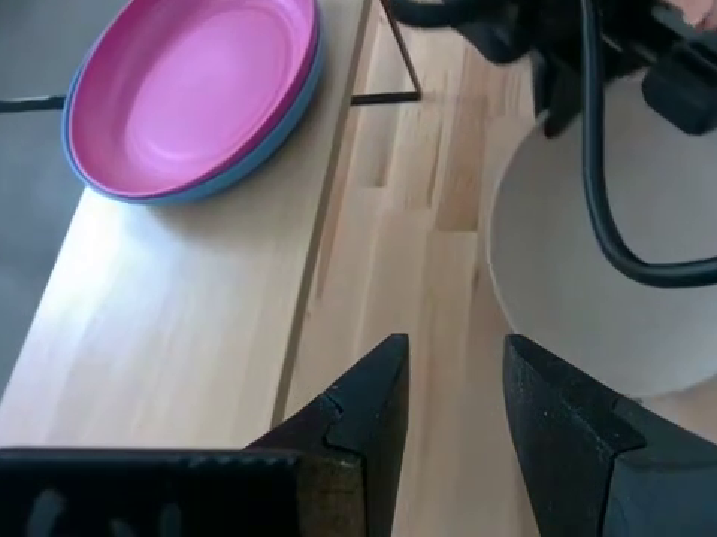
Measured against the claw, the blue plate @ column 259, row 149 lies left.
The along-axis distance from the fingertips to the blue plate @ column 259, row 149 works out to 0.197 meters.
